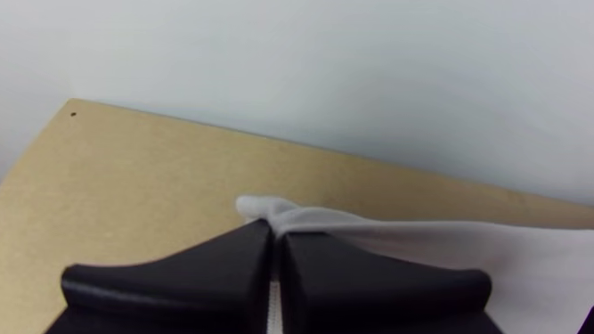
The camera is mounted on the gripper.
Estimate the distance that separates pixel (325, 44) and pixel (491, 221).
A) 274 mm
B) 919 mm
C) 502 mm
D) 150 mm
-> A) 274 mm
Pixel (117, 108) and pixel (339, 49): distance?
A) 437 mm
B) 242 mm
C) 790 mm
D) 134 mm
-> B) 242 mm
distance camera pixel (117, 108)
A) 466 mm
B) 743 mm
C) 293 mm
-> C) 293 mm
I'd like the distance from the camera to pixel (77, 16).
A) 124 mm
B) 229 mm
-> B) 229 mm
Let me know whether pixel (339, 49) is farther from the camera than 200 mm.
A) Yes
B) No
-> A) Yes
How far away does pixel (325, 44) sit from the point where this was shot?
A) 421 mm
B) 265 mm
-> B) 265 mm
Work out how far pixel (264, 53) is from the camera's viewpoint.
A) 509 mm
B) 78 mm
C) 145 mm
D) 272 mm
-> D) 272 mm
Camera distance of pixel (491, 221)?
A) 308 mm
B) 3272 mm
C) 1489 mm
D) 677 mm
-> A) 308 mm
